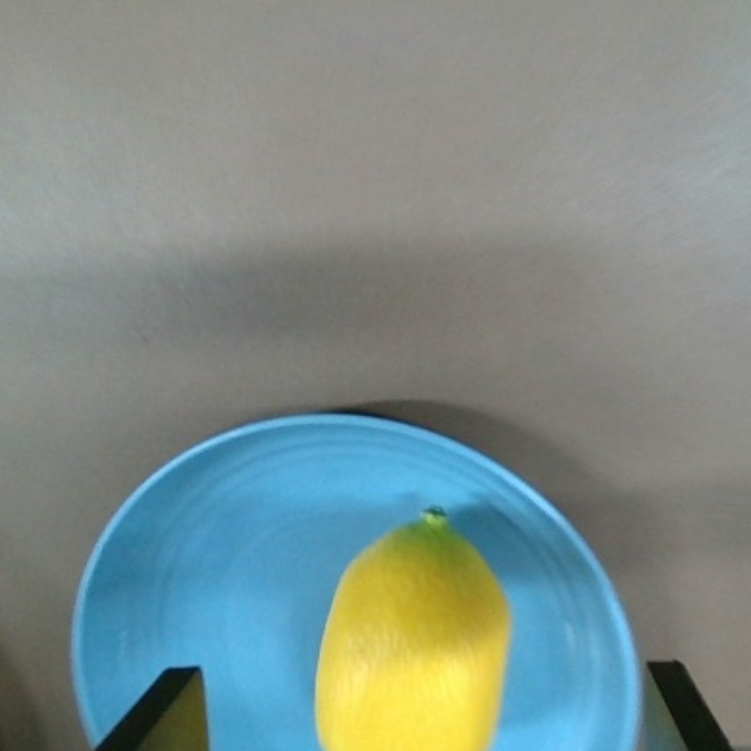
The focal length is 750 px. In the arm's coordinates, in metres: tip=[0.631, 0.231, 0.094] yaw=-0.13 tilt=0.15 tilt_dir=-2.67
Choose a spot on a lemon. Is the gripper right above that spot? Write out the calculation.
Lemon: pixel (413, 657)
Where the gripper would land: (464, 555)
Offset right in the image ~ -0.012 m
Offset up in the image ~ -0.021 m
Image right, in the arm's axes = (cos(yaw), sin(yaw)) = (cos(-0.13), sin(-0.13)) = (0.992, -0.130)
Image up, in the arm's axes = (-sin(yaw), cos(yaw)) = (0.130, 0.992)
Move = offset right * image right + offset up * image up = -0.012 * (0.992, -0.130) + (-0.021) * (0.130, 0.992) = (-0.015, -0.019) m
Target = tip + move = (0.631, 0.231) + (-0.015, -0.019) = (0.616, 0.212) m
Length of the move = sqrt((-0.015)**2 + (-0.019)**2) = 0.024 m
Lined up (within 0.02 m)? 0.024 >= 0.02, so no
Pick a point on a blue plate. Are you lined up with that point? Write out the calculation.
Blue plate: pixel (201, 572)
Where the gripper would land: (464, 555)
Offset right in the image ~ -0.100 m
Offset up in the image ~ -0.021 m
Image right, in the arm's axes = (cos(yaw), sin(yaw)) = (cos(-0.13), sin(-0.13)) = (0.992, -0.130)
Image up, in the arm's axes = (-sin(yaw), cos(yaw)) = (0.130, 0.992)
Move = offset right * image right + offset up * image up = -0.100 * (0.992, -0.130) + (-0.021) * (0.130, 0.992) = (-0.102, -0.008) m
Target = tip + move = (0.631, 0.231) + (-0.102, -0.008) = (0.529, 0.223) m
Length of the move = sqrt((-0.102)**2 + (-0.008)**2) = 0.102 m
Lined up (within 0.02 m)? 0.102 >= 0.02, so no
